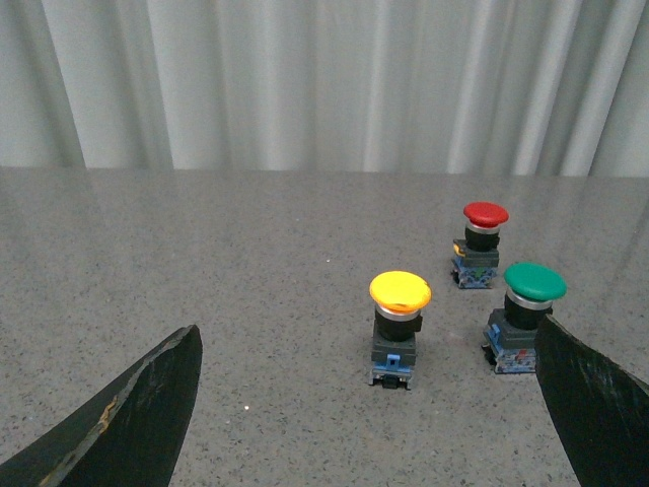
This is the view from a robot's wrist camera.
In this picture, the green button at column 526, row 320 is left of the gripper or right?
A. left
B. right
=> B.
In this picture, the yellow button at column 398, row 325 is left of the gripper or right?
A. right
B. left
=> A.
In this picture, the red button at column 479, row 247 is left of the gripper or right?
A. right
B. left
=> A.
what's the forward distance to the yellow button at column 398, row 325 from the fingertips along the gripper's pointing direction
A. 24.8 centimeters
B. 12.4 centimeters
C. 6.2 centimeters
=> B.
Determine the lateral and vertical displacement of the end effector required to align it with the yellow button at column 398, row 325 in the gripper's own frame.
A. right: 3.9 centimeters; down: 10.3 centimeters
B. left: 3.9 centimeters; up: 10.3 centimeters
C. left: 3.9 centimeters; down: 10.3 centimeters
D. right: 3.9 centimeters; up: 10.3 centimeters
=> A.
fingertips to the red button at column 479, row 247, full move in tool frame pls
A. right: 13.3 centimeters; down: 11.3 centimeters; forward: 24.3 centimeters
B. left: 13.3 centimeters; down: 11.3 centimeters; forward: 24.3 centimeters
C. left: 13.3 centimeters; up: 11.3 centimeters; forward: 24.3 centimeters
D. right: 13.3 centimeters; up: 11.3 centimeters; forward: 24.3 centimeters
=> A.
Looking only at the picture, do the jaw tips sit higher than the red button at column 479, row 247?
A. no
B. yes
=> A.
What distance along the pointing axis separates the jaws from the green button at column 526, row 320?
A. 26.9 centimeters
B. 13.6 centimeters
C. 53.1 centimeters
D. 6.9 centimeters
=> B.
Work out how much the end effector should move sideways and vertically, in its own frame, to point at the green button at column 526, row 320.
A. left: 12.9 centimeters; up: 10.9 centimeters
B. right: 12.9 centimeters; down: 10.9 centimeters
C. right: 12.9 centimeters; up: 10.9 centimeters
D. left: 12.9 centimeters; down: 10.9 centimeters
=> B.
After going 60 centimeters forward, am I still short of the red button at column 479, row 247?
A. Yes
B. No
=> B.
